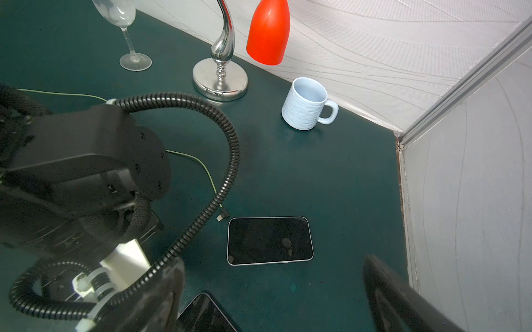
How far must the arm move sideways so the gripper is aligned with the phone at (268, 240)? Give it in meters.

0.005 metres left

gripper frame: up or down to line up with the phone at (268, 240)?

down

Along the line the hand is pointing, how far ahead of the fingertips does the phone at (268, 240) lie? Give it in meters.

~0.178 metres

